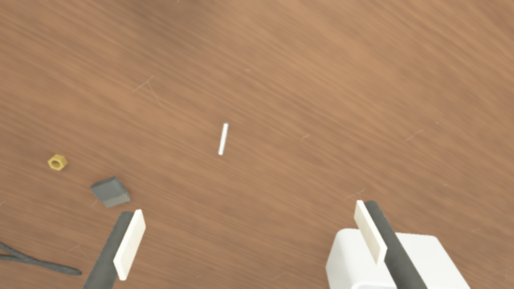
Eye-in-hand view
Vertically, in the gripper's view, how far is the bin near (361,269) from the jaws' center line? A rough figure will do.
=> It's 16 centimetres down.
In this wrist-cam shot, is the bin right of the fingers? (Y/N)
=> Y
In gripper-forward terms, how far away is the plug from the tips? A rough figure will do.
=> Approx. 15 centimetres.
lateral offset of the driver bit from the gripper fingers? A rough figure will do.
=> Roughly 2 centimetres to the left.
How much more must the gripper move forward for its fingers to be level with the nut? A rough figure will do.
=> 16 centimetres ahead.
